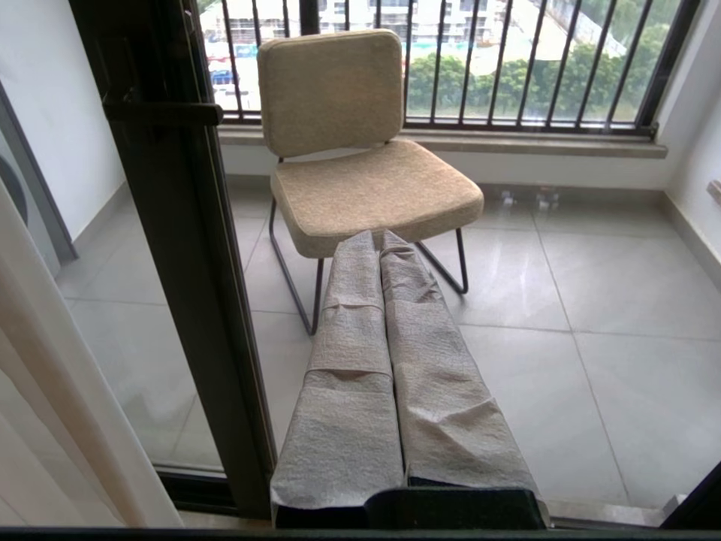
What is the distance between the camera and pixel column 616, row 207 (meters)? A rough figure will do.
2.1 metres
Need to know the nearer one: pixel column 52, row 382 or pixel column 411, row 184.
pixel column 52, row 382
Please estimate how far pixel column 368, row 142 lies from pixel column 479, row 113. Use meters. A rough figure will do.
0.7 metres
Between pixel column 303, row 144 and pixel column 555, row 490, what's closest to the camera?
pixel column 555, row 490
Can you see whether pixel column 479, row 113 or pixel column 368, row 142 is farther from the camera?
pixel column 479, row 113
Between pixel column 52, row 382 and pixel column 303, row 144, what's the distance (meters)? A rough figure will do.
1.4 metres
